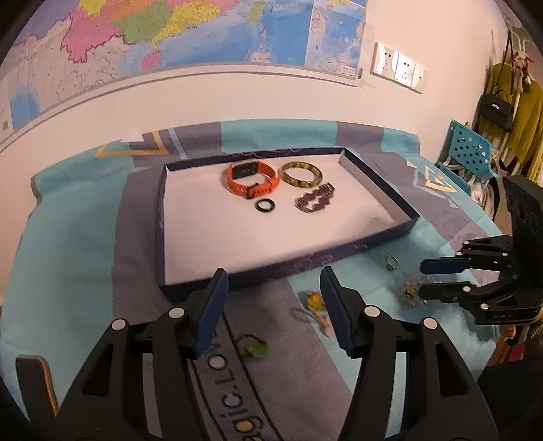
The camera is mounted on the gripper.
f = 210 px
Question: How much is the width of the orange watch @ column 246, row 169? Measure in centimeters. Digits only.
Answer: 6.9

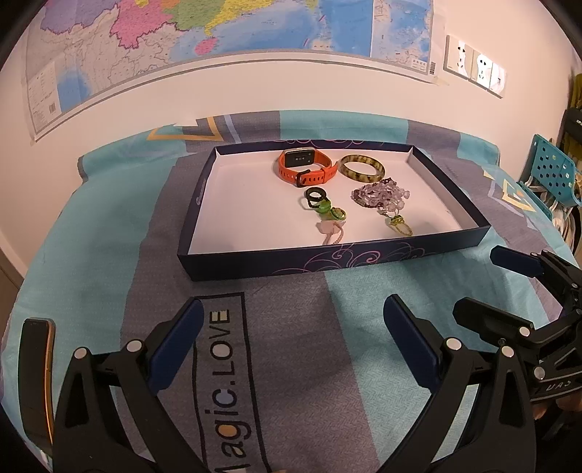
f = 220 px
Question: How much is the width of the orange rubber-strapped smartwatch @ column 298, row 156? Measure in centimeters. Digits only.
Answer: 7.0

